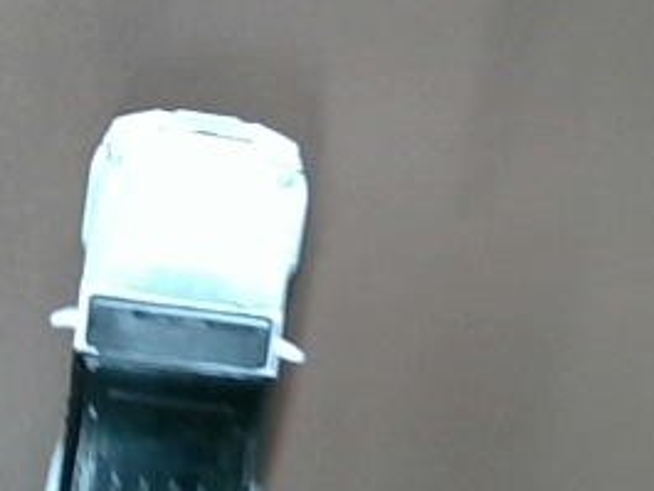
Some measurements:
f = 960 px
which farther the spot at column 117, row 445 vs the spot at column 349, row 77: the spot at column 349, row 77
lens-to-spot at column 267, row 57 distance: 238 mm
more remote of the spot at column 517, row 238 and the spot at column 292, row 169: the spot at column 517, row 238
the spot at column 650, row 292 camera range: 263 mm
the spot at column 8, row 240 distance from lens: 238 mm
